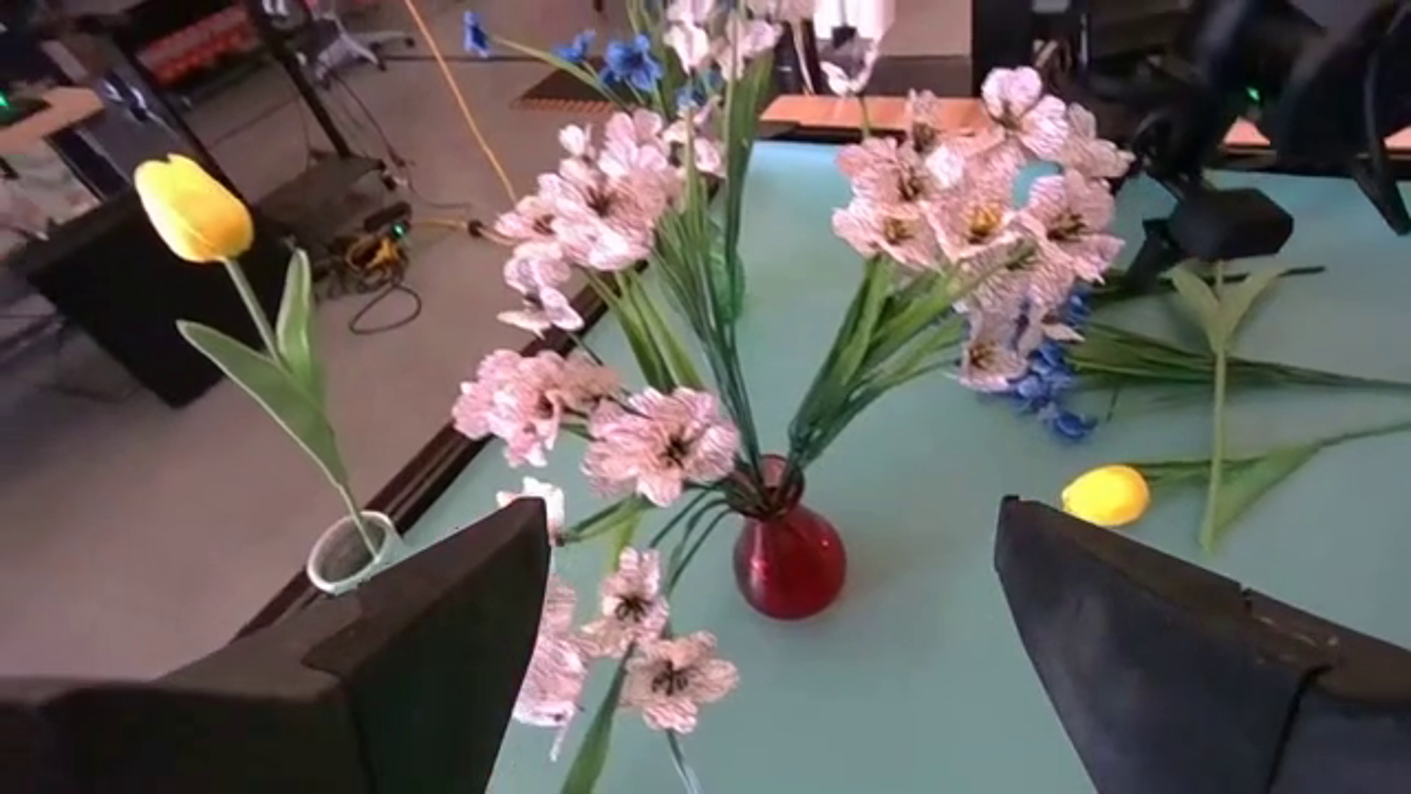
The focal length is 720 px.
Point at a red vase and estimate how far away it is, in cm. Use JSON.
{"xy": [790, 554], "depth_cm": 40.5}
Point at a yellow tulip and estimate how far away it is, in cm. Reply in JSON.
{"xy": [199, 212], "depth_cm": 30.7}
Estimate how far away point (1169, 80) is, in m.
0.411
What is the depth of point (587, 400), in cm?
25.3
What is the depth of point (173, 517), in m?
2.043
